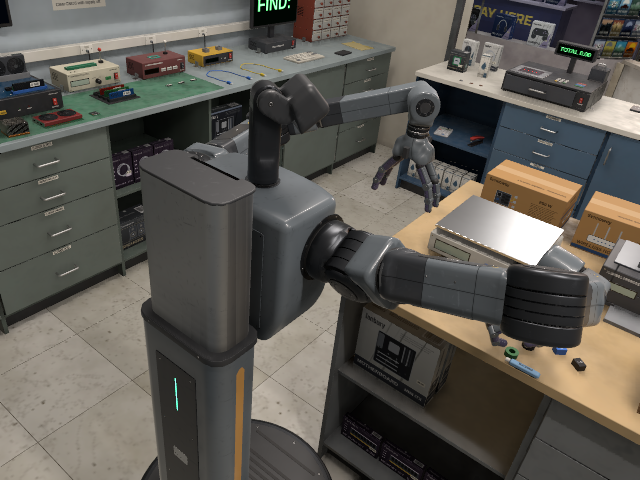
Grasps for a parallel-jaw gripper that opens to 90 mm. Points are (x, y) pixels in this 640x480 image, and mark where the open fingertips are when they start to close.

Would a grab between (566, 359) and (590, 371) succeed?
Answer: Yes

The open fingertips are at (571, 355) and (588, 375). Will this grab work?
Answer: Yes

